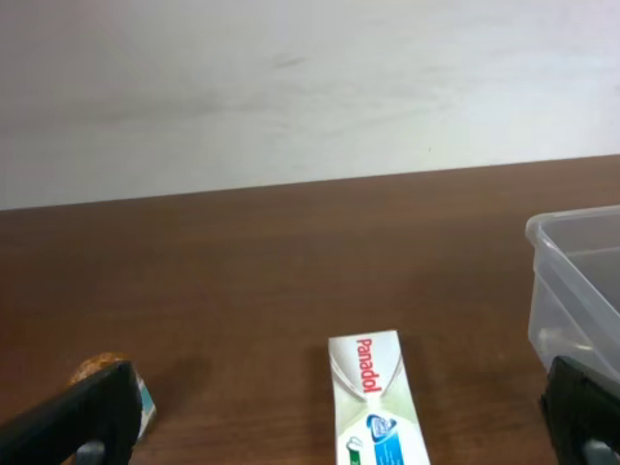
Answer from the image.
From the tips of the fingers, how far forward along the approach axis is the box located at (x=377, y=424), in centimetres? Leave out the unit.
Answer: 9.6
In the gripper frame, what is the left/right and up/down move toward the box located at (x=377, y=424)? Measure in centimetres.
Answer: right 1.9 / down 13.1
